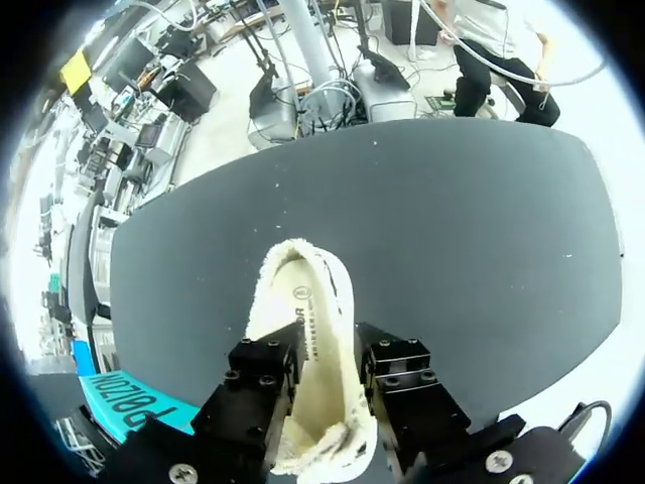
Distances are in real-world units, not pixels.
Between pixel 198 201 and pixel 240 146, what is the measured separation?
120.6cm

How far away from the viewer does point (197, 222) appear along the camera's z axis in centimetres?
26.1

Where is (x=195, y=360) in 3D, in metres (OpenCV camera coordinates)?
(-0.188, 0.159, 0.226)

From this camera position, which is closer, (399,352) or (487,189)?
(399,352)

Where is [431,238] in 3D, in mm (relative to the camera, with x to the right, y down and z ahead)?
(101, -9, 190)

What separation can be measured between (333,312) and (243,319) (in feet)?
0.446

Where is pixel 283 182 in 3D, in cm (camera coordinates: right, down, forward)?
(-5.2, -7.7, 23.7)

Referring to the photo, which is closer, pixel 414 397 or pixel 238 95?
pixel 414 397

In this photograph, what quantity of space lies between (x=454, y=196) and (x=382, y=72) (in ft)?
2.957

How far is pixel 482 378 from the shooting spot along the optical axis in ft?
0.493

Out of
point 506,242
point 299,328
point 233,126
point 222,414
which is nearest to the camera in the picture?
point 222,414

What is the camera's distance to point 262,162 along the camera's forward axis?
251 mm

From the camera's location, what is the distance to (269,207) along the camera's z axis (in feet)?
0.771

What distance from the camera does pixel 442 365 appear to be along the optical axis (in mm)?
166

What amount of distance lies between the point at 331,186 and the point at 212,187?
178 millimetres

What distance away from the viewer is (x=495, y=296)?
6.47 inches

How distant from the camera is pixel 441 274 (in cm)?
18.2

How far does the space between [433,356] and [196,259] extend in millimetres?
307

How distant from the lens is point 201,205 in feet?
0.870

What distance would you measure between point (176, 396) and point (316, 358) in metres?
0.303

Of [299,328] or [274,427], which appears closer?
[274,427]

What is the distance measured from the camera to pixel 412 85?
1.057 meters

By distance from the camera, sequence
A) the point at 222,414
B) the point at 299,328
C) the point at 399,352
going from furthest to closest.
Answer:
the point at 299,328 > the point at 399,352 > the point at 222,414
